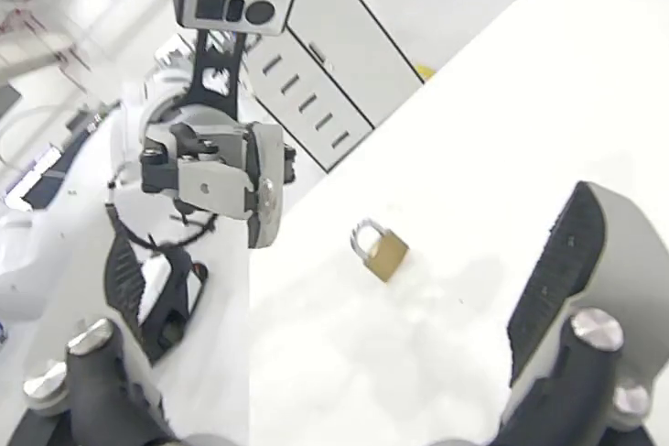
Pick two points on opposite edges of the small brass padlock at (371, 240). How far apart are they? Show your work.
Real size ≈ 6.0 cm
Opposite edges: (356, 225), (398, 268)
Size in pixels = sqrt((398 - 356)^2 + (268 - 225)^2) = 60 px
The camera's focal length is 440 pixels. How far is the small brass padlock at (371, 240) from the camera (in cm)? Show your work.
Depth = focal length * real size / size in pixels = 440 * 6.0 / 60 = 44.0 cm
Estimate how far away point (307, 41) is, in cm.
232.0
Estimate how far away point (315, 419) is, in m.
0.381
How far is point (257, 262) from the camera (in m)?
0.694
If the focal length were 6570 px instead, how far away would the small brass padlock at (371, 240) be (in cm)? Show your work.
Depth = focal length * real size / size in pixels = 6570 * 6.0 / 60 = 657.0 cm
